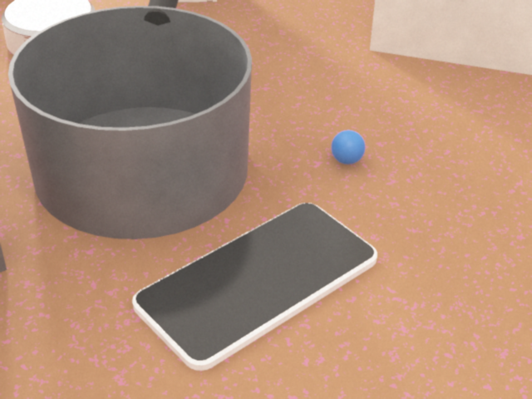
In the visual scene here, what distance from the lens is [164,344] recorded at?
52.7 centimetres

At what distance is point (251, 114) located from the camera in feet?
2.38

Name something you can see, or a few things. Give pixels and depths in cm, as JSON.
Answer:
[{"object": "ball", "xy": [347, 147], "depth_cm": 65.4}, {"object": "pot", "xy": [135, 90], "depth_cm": 71.1}]

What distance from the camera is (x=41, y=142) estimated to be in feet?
1.87

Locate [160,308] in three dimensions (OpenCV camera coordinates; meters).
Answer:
(-0.067, 0.069, 0.539)

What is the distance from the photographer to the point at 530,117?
0.73m

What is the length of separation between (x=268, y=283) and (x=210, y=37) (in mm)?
212

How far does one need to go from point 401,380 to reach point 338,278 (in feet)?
0.28

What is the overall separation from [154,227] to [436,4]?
0.35 metres

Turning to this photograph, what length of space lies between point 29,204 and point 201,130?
15.5cm

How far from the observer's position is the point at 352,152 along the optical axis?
2.147ft

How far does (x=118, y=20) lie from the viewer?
0.67 m

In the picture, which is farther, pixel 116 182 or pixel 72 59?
pixel 72 59

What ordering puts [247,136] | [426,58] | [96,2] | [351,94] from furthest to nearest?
[96,2], [426,58], [351,94], [247,136]

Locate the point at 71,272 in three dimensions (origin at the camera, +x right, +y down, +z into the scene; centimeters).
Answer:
(-13.1, 4.9, 57.4)

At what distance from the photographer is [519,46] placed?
76.8 cm

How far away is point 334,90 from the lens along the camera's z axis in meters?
0.76

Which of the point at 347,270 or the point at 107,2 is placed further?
the point at 107,2
